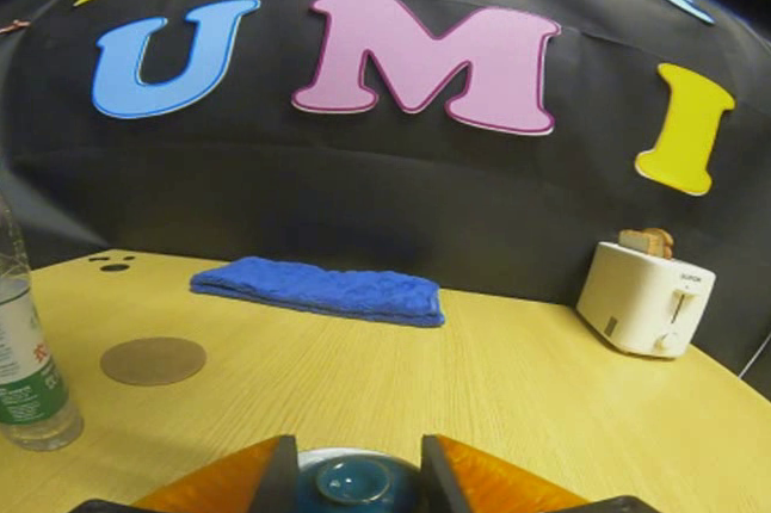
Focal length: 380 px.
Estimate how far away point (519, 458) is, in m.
0.244
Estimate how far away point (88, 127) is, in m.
0.561
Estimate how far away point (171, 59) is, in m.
0.483
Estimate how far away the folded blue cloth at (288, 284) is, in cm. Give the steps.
Actual size ≈ 36.7 cm
Endpoints: (197, 274), (440, 303)
Size in the image = sqrt((440 - 197)^2 + (303 - 274)^2) = 245 px
Distance from the camera = focal length * actual size / size in the image = 380 * 36.7 / 245 = 56.9 cm
